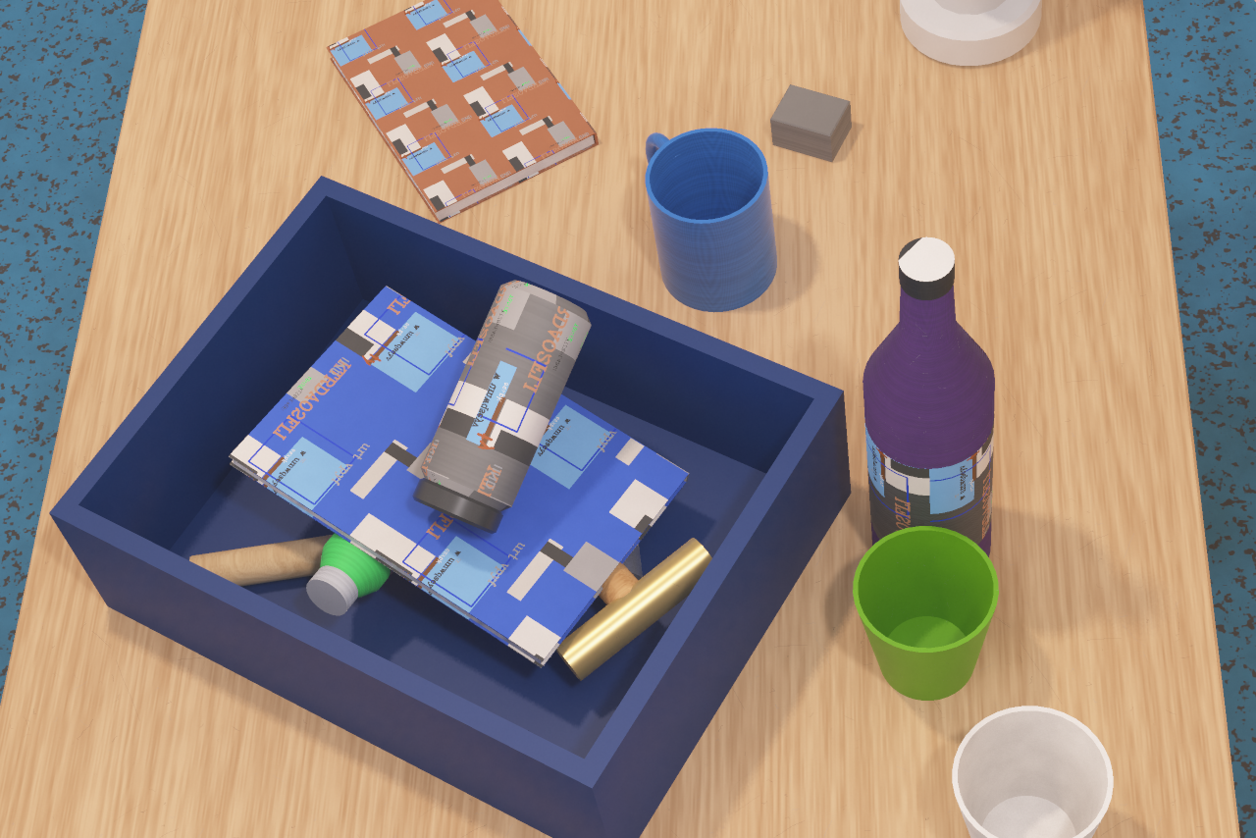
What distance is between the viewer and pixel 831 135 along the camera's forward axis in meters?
1.648

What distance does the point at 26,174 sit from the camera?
2.700 m

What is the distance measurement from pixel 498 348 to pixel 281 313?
0.230 meters

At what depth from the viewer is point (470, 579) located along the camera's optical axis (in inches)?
55.87

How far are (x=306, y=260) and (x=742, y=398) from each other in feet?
1.054

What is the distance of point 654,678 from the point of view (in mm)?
1321

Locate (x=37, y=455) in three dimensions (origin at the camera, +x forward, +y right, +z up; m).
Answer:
(2.471, -0.634, -0.040)

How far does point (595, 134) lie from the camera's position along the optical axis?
1.697 meters

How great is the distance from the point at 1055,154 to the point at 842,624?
410 millimetres

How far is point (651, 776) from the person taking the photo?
1372 millimetres

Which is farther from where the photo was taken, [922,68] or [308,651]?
[922,68]

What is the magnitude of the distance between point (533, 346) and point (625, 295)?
24.6 cm

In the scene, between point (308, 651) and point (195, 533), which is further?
point (195, 533)

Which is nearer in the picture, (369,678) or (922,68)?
(369,678)

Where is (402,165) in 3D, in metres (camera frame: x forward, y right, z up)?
(1.716, -0.168, 0.189)

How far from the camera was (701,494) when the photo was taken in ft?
5.000

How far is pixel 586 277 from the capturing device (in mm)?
1640
